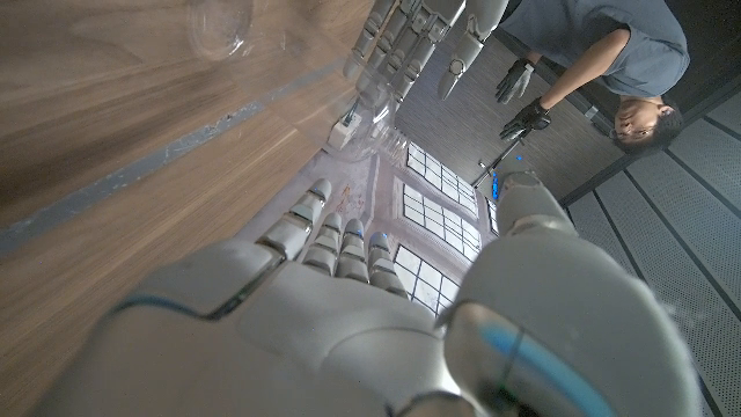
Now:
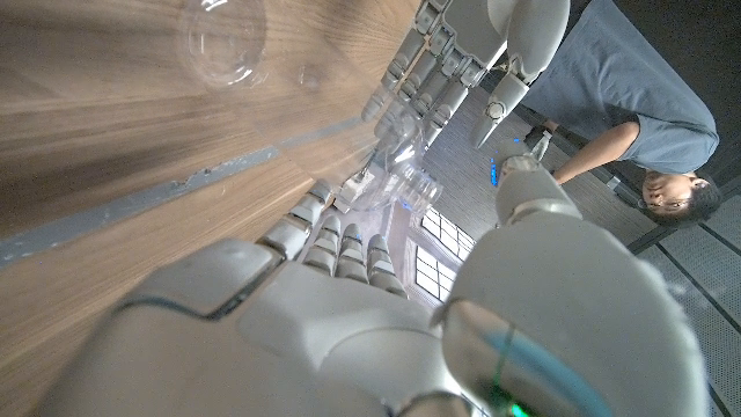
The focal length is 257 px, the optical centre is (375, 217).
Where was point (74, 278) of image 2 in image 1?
[148, 206]
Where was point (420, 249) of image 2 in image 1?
[407, 186]
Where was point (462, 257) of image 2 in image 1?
[446, 191]
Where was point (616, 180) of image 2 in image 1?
[594, 109]
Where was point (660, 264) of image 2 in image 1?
[625, 192]
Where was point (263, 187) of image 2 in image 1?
[268, 130]
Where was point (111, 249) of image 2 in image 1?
[168, 184]
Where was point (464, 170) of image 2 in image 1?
[449, 108]
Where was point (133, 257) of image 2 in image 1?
[181, 192]
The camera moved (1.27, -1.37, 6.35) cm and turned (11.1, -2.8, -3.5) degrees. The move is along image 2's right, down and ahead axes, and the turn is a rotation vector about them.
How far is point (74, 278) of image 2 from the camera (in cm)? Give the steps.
Match in image 1: (148, 206)
Lens distortion: small
With the camera's turn undone = (148, 206) rotated by (-11.1, 2.8, 3.5) degrees = (168, 242)
Shift in x = 168 - 74 = 94 px
Pixels from centre = 168 - 375 = -207 px
Depth = (focal length * move right - pixels from centre * move ahead) / shift = (257 * 1.27 - (-207) * 6.35) / 94 = (326.39 - (-1314.45)) / 94 = 1640.84 / 94 = 17.5 cm
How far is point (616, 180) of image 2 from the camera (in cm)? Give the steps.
Match in image 1: (594, 109)
Lens distortion: small, but non-square pixels can throw off triangulation
Depth by eye ~ 163.2 cm
